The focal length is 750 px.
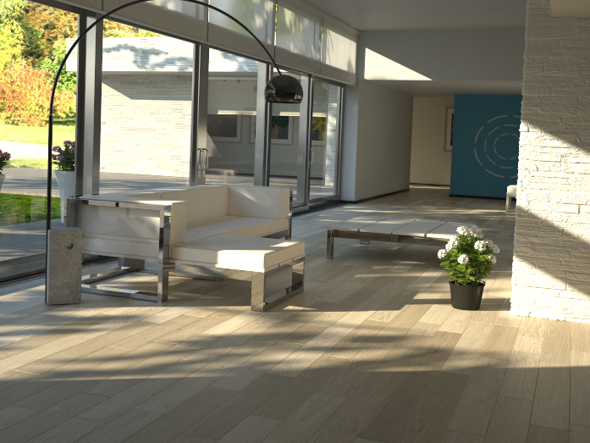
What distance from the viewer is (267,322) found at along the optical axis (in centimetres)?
457

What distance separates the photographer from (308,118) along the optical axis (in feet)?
37.3

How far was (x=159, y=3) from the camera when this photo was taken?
22.4ft

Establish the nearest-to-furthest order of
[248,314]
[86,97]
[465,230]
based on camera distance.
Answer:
[248,314] < [465,230] < [86,97]

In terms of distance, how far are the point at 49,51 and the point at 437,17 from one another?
7.19m

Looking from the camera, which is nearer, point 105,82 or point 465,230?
point 465,230

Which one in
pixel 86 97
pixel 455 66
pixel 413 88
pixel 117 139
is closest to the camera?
pixel 86 97

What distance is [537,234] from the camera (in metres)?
4.94

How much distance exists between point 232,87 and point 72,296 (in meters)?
4.35

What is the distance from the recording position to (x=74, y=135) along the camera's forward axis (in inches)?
239

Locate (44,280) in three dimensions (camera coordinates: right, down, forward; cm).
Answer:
(-184, 43, 554)

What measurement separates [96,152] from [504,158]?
37.1ft

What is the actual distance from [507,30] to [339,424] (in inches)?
414

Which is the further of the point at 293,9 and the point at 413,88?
the point at 413,88

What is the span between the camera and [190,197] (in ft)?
20.8

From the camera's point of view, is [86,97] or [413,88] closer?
[86,97]

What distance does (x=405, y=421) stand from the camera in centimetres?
306

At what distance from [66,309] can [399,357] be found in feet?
6.91

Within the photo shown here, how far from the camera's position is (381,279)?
6.15 meters

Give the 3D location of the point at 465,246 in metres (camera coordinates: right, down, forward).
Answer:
(1.15, 0.16, 5.10)

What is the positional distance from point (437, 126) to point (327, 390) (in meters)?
17.2

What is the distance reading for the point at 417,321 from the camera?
4.76 metres

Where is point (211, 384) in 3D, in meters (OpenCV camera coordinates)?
(-0.37, 0.73, 3.39)
